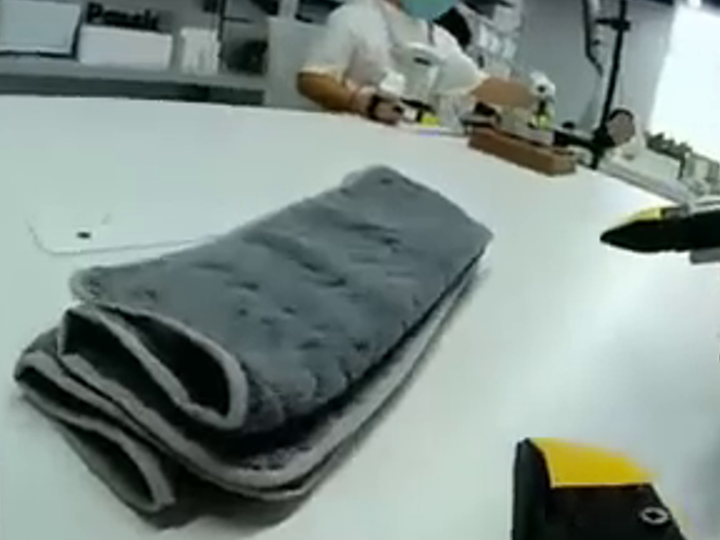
Question: By what amount is the spot at pixel column 508, row 31 deeper than the spot at pixel column 98, row 288, in inches? Roughly is fine.
Answer: 179 in

Question: Which is the far one, the spot at pixel column 558, row 333 or the spot at pixel column 533, row 258?
Answer: the spot at pixel column 533, row 258

Question: Report the depth value at the spot at pixel column 483, row 483. I need it in inches. Roughly is fine.
Answer: 8 in

Question: How far away from the viewer does the spot at pixel column 468, row 181 sit, in inches? Roughly is fine.
Answer: 35 in

Question: How far would I have to move to get from the spot at pixel column 98, row 288 to the spot at pixel column 508, row 31 in a straight line, in inches? Roughly is fine.
Answer: 212 in

Question: What's the range from the camera to the spot at pixel column 398, row 213, in inches? Roughly is fine.
Answer: 15 in

